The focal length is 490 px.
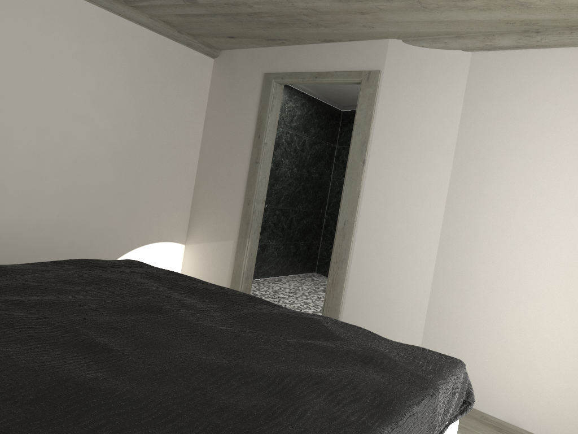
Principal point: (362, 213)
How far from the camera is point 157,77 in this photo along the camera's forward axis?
5.04 m

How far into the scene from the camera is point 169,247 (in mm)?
5543

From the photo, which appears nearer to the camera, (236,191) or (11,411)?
(11,411)

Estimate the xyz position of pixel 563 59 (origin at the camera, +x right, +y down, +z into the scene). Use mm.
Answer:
(1416, -1086, 3477)

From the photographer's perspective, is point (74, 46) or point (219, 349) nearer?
point (219, 349)

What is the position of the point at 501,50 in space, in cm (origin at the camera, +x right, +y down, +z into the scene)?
(105, -124, 375)

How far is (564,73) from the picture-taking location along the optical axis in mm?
3467

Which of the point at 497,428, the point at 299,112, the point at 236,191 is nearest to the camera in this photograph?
the point at 497,428

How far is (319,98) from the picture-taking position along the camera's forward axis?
25.0ft

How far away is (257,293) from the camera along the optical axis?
6.20 m

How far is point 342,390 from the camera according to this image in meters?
1.59

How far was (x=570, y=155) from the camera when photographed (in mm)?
3404

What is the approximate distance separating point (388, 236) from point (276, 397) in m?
2.73

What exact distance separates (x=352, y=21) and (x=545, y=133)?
1750mm

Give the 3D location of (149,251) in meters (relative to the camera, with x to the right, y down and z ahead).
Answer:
(-2.30, 0.41, 5.32)

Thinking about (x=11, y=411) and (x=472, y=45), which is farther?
(x=472, y=45)

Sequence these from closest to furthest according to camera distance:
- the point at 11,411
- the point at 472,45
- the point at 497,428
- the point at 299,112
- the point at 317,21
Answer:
the point at 11,411 < the point at 497,428 < the point at 472,45 < the point at 317,21 < the point at 299,112

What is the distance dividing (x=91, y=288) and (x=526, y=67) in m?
3.15

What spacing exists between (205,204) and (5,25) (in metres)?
2.44

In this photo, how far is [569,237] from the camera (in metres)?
3.37

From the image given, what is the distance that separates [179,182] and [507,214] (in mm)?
3659

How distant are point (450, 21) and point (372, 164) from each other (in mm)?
1290

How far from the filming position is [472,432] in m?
3.28
